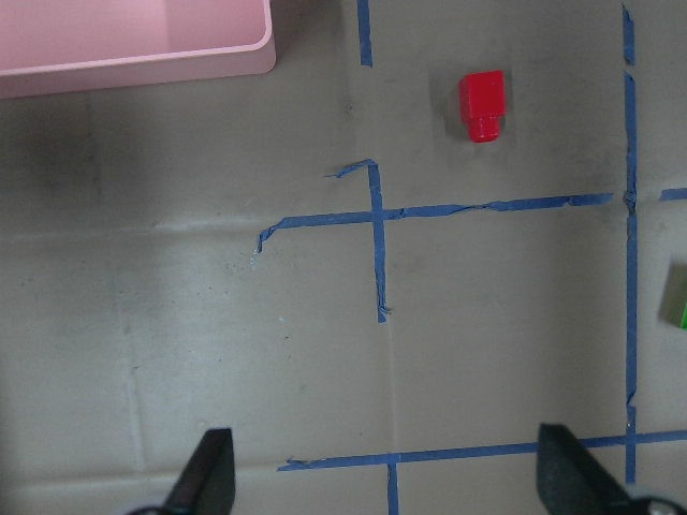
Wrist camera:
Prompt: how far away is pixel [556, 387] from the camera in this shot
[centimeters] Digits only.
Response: 48.5

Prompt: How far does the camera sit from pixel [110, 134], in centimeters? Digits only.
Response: 45.2

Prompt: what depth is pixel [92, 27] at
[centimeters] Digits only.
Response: 43.9

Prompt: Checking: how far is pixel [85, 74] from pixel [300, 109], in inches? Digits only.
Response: 6.8

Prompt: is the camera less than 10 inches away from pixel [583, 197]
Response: no

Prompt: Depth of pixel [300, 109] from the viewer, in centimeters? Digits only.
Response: 45.1

